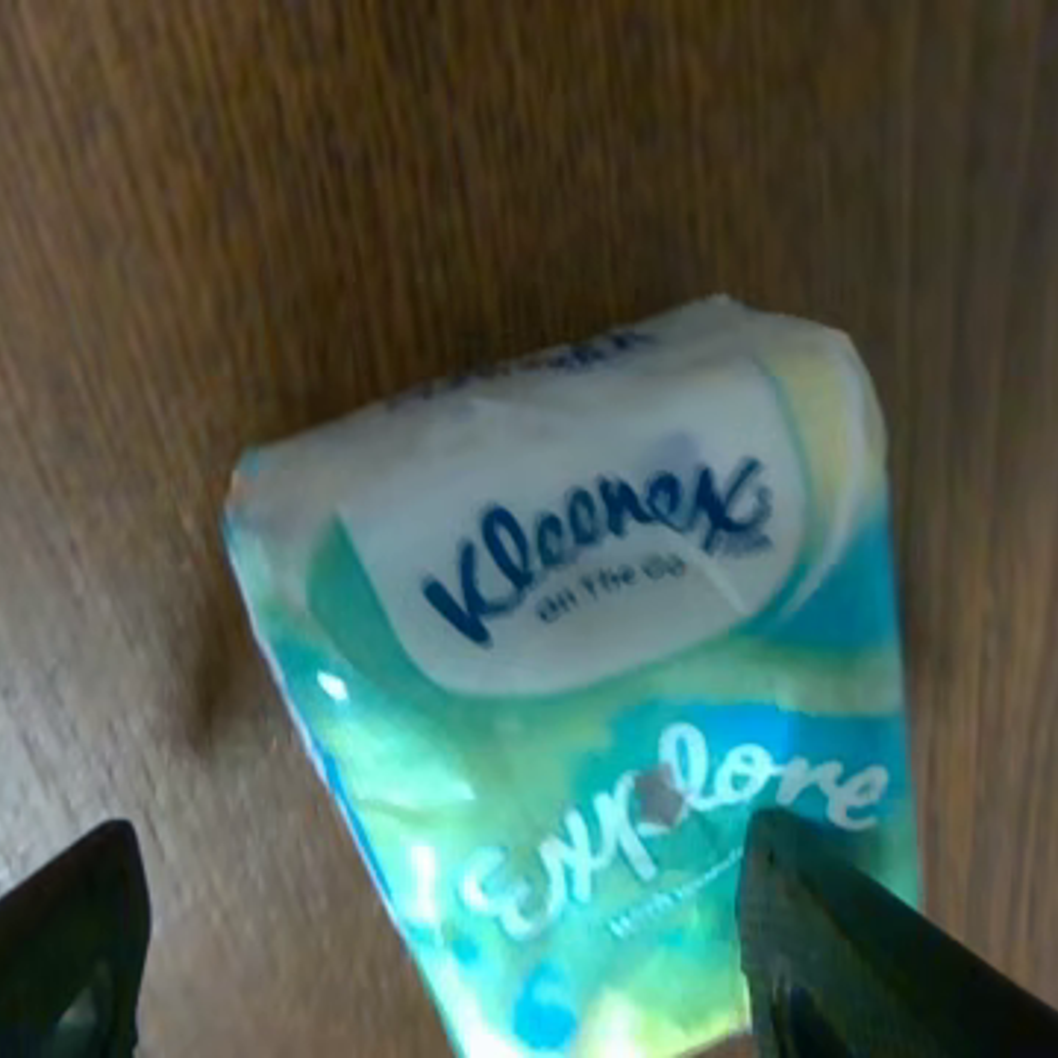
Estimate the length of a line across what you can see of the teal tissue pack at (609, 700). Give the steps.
True size ≈ 5.2 cm
Edges: (334, 796), (895, 602)
Size in pixels = √((895 − 334)² + (796 − 602)²) = 594 px
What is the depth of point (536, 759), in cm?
7.9
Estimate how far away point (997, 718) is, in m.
0.13
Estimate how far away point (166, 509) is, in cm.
9.7
